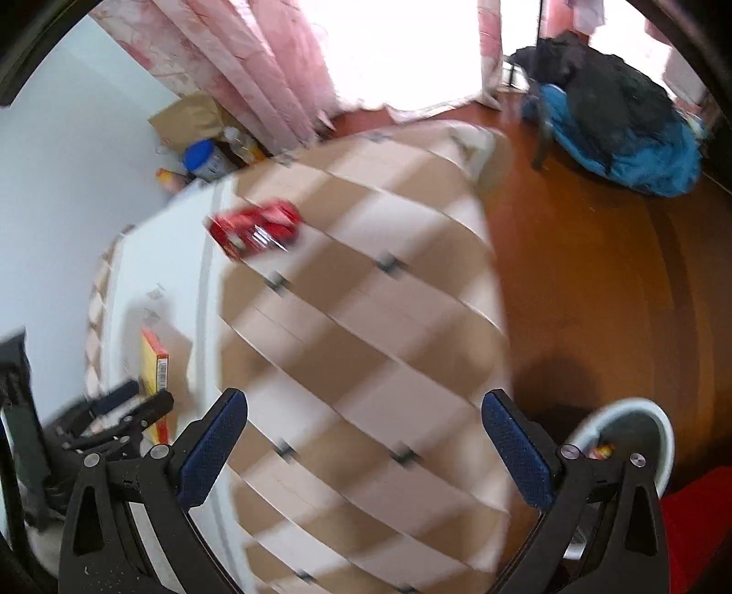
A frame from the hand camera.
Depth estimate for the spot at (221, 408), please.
3.4 inches.
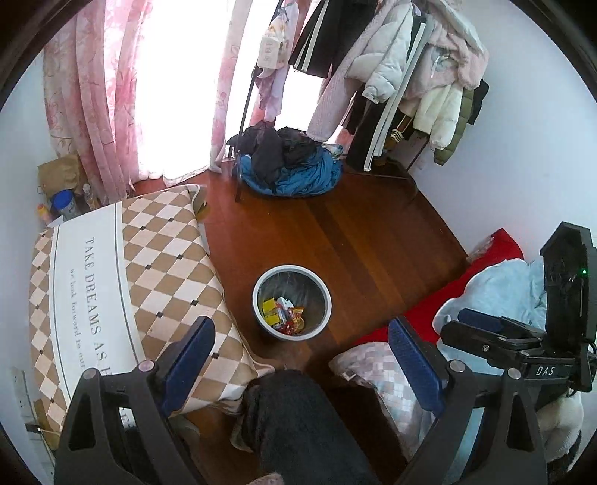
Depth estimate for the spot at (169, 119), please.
32.2 inches.
